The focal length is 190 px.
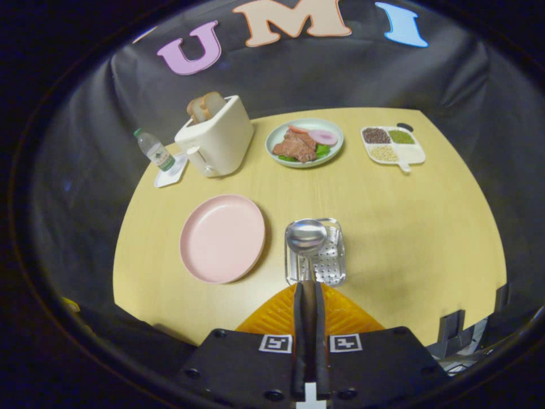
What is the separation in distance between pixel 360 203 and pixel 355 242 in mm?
96

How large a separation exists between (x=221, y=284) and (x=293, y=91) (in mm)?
739

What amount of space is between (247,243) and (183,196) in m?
0.290

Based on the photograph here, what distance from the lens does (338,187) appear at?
0.382 m

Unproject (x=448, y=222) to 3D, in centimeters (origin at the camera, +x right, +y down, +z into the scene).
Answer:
(36.2, 4.0, 25.6)

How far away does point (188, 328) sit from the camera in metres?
0.281

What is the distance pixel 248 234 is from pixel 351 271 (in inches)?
8.46

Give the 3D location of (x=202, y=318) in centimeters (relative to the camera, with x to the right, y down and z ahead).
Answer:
(-16.2, 26.0, 29.3)

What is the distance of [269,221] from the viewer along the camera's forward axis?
15.12 inches

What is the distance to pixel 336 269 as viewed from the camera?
0.284 meters

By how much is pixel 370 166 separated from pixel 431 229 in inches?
8.58

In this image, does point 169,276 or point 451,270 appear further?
point 169,276

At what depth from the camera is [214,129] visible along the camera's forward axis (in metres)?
0.365

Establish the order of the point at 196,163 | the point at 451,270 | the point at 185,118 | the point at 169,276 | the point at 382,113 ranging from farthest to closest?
the point at 185,118, the point at 382,113, the point at 196,163, the point at 169,276, the point at 451,270

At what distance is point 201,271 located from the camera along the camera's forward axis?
0.347 meters

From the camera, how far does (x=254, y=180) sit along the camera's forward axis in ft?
1.517

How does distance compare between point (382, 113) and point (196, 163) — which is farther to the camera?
point (382, 113)

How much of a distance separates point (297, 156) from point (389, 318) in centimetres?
42.7

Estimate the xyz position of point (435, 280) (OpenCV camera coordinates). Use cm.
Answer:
(28.6, 16.1, 21.0)

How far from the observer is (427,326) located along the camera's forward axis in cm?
16.4

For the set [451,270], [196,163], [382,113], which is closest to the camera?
[451,270]

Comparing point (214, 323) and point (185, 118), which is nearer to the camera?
point (214, 323)

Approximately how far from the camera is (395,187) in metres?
0.340
